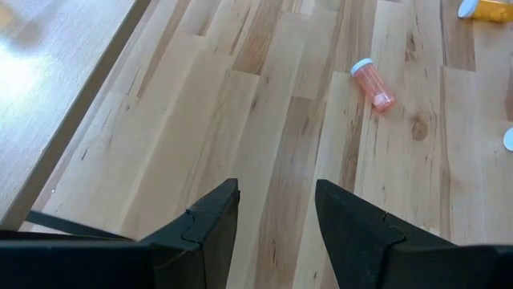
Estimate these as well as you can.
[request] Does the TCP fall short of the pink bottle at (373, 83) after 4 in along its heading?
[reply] yes
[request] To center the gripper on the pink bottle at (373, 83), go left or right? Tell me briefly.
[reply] Right, that's it.
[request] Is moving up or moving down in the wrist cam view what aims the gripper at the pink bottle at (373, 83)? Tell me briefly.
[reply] Direction: up.
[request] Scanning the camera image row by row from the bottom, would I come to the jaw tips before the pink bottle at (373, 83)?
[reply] Yes.
